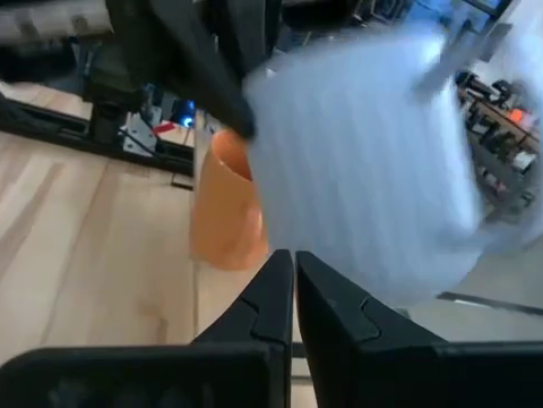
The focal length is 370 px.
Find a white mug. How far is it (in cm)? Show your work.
Pixel: (360, 156)
Edges: (386, 31), (445, 290)
Size in the image = √((445 − 386)² + (290 − 31)²) = 266 px
Real size ≈ 8.8 cm
Distance = focal length × real size / size in the image = 370 × 8.8 / 266 = 12.2 cm
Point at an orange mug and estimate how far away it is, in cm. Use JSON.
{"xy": [229, 239], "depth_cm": 29.6}
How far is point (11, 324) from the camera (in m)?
0.354
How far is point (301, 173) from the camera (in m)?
0.124
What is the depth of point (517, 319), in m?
2.324
